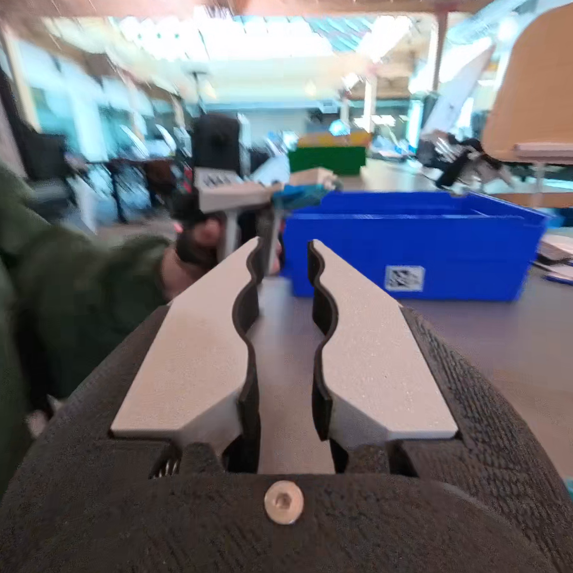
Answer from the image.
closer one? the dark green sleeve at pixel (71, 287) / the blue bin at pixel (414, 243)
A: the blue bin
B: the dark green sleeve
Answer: B
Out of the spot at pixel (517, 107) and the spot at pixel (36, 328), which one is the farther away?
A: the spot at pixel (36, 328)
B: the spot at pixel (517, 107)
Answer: B
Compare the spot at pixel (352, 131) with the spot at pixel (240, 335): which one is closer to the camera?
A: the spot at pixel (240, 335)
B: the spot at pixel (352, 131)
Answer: A
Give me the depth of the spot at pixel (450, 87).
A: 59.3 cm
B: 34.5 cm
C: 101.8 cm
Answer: C
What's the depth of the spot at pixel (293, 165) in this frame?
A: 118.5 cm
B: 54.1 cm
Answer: A
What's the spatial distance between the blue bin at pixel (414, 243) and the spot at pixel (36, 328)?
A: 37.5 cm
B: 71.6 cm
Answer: A
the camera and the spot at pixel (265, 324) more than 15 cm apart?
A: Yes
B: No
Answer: A
